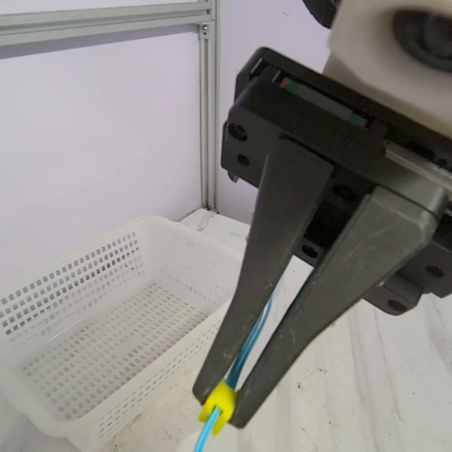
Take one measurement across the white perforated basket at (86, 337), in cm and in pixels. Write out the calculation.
Real span ≈ 34.9 cm
Opposite edges: (8, 397), (207, 238)
Apparent span = √((207 - 8)² + (397 - 238)²) = 255 px
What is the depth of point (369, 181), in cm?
11.5
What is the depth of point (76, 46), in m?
0.58
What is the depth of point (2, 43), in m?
0.47
